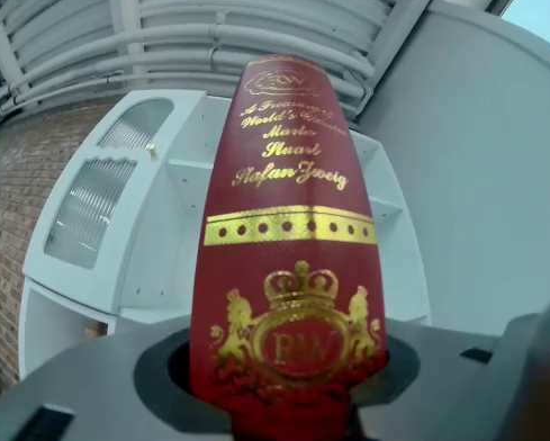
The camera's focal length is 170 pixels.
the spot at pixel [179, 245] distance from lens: 47.5 centimeters
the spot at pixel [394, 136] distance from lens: 86.7 centimeters
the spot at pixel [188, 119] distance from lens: 40.1 centimeters
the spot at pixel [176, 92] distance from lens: 43.8 centimeters
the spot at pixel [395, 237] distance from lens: 47.4 centimeters
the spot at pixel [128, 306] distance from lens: 22.2 centimeters
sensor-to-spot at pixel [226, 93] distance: 101.2 centimeters
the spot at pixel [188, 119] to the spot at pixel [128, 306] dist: 46.3 centimeters
